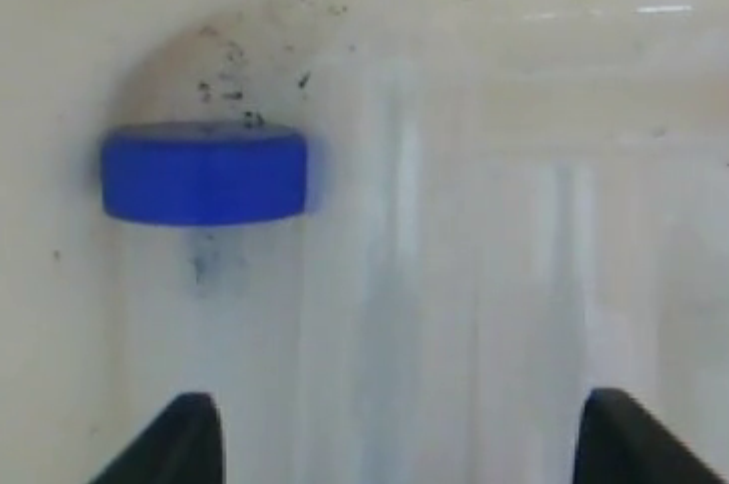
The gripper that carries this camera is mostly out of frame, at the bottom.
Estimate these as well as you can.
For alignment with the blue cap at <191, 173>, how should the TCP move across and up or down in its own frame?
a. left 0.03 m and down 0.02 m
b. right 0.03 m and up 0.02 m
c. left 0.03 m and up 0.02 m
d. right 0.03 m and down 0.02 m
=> c
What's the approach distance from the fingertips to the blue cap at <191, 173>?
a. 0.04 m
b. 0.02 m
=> a
